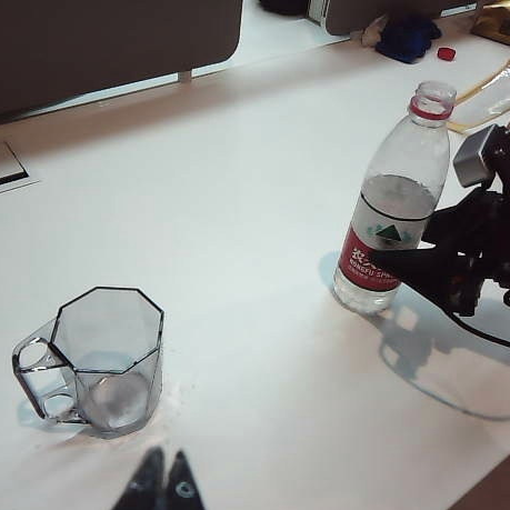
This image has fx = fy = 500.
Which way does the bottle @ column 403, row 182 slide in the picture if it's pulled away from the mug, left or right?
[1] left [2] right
[2] right

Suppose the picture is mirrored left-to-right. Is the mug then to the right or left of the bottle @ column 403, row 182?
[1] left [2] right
[2] right

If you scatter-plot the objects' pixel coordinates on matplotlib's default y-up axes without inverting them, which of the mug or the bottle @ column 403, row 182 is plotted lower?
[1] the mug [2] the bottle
[2] the bottle

